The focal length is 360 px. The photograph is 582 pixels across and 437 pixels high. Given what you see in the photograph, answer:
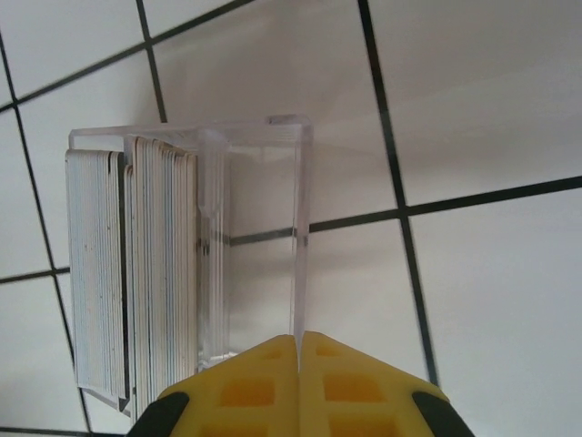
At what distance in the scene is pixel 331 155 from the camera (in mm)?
144

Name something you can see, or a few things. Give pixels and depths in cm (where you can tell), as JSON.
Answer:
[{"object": "clear tray", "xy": [259, 127]}, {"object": "credit cards", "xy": [136, 273], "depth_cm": 12.1}]

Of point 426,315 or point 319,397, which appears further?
point 426,315

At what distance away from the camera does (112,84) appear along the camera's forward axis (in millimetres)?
179

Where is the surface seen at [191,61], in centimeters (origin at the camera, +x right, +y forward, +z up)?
(-4.5, 16.2, 7.3)

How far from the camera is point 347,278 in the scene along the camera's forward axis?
148 millimetres

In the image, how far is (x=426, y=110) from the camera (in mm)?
130

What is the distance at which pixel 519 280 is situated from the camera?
0.13 meters

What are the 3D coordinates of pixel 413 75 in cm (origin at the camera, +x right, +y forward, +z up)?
(4.5, 13.1, 5.4)

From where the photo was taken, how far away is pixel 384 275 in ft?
0.47

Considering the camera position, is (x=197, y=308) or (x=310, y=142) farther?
(x=310, y=142)

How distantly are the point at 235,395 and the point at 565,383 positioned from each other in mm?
121

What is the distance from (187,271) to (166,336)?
0.94 inches

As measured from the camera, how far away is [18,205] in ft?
0.70

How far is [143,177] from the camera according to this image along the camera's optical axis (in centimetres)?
11.7

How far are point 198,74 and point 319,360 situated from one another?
0.14 m

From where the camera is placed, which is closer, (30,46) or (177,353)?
(177,353)
